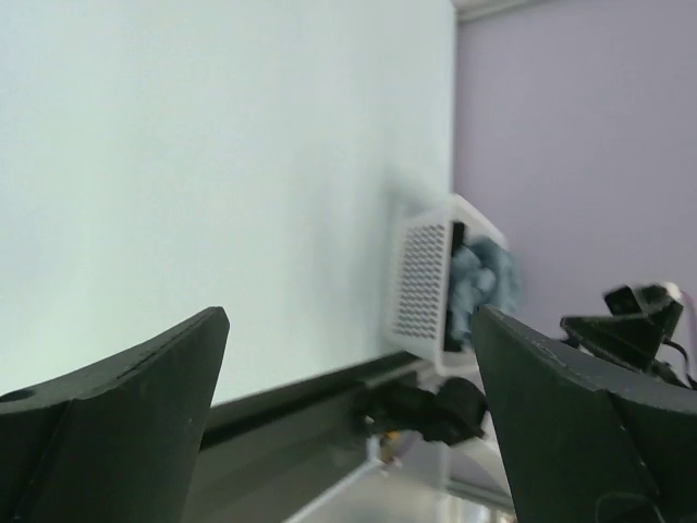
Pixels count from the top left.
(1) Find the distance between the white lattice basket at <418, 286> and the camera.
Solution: about 62.8 cm
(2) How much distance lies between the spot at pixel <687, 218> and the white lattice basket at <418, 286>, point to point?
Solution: about 49.9 cm
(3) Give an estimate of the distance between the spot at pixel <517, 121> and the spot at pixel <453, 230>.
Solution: about 35.0 cm
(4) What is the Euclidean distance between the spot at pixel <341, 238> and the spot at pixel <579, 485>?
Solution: about 49.3 cm
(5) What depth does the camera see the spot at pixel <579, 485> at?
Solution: about 7.9 cm
